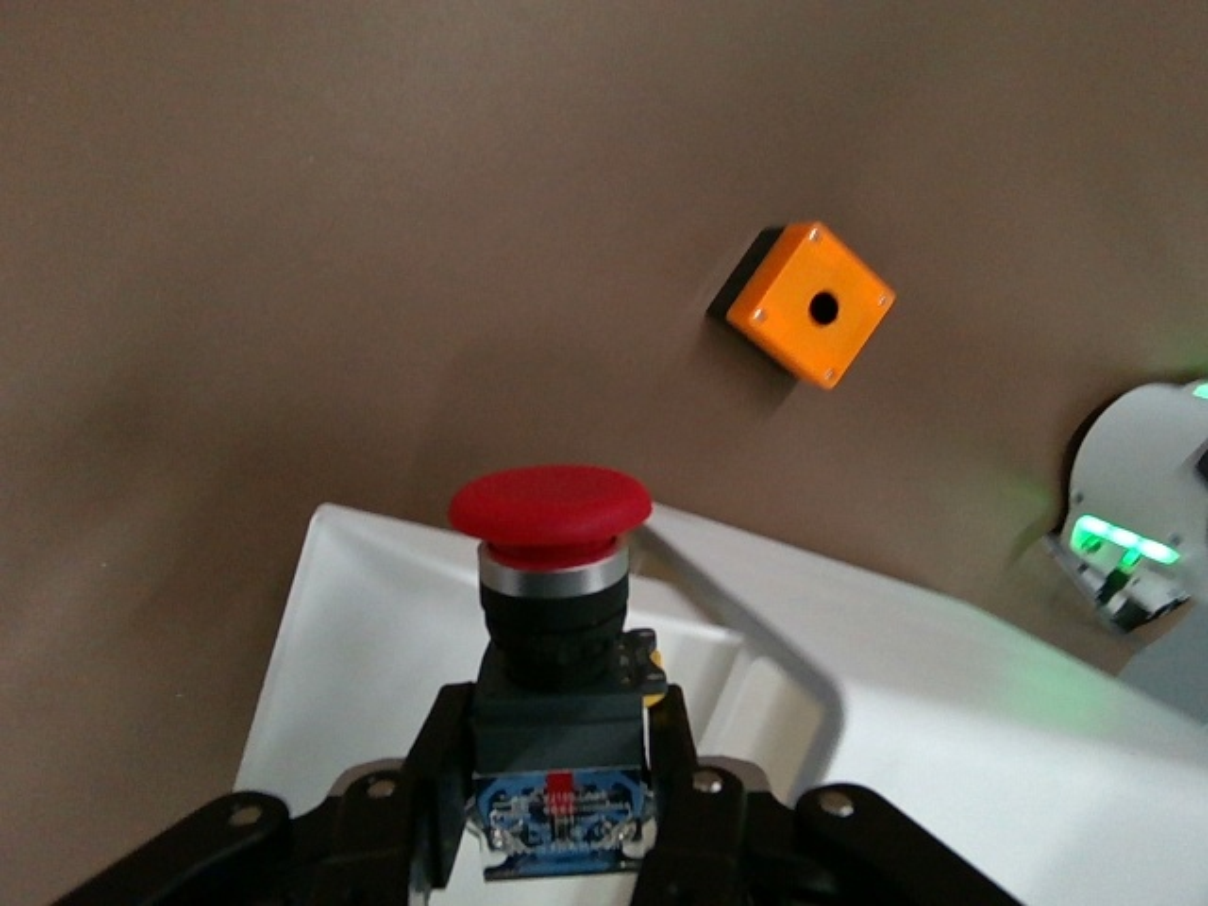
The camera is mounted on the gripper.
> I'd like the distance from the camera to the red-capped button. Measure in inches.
4.9 inches.
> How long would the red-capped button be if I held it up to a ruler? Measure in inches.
1.4 inches.
